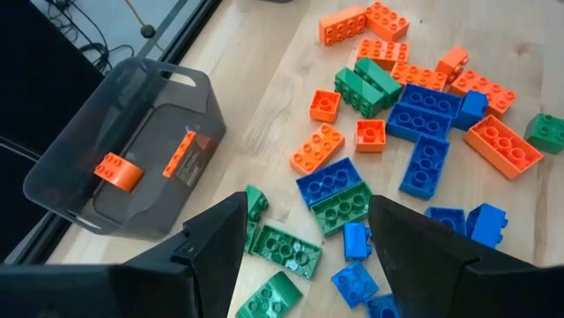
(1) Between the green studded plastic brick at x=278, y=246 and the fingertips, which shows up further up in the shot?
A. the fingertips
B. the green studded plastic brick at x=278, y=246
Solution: A.
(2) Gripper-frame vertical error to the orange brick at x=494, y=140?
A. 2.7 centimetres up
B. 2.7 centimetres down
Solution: B.
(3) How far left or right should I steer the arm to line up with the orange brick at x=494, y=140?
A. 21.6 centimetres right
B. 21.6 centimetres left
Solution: A.
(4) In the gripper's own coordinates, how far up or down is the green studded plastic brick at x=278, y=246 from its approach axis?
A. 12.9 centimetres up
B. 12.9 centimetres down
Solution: B.
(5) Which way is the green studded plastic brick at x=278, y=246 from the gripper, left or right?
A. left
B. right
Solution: A.
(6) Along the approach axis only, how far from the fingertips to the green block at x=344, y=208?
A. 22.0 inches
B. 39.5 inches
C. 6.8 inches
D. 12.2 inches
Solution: C.
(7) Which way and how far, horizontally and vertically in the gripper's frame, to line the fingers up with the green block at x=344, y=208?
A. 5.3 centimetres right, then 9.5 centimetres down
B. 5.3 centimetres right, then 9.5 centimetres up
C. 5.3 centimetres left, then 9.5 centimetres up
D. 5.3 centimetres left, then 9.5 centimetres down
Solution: A.
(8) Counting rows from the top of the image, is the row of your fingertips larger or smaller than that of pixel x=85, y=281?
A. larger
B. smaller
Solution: B.
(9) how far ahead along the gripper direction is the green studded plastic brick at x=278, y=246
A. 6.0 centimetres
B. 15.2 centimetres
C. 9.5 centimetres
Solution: B.
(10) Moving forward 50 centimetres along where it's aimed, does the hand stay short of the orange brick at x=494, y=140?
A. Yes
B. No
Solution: B.
